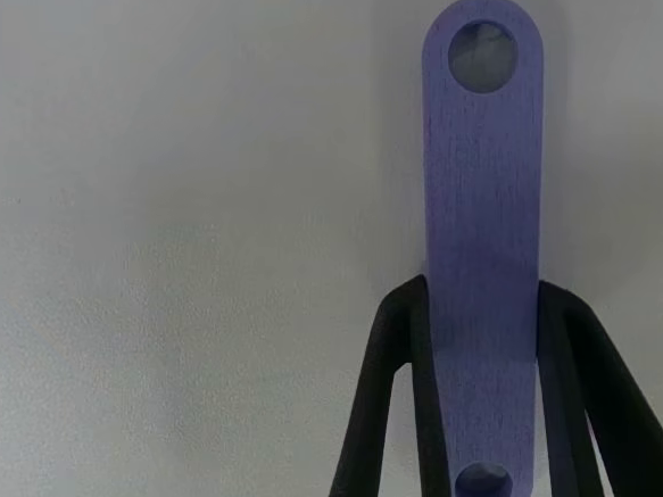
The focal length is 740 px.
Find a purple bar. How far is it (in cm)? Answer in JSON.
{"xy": [482, 160], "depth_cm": 10.5}
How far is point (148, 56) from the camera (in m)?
0.112
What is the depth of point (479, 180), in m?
0.106
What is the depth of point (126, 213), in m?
0.119
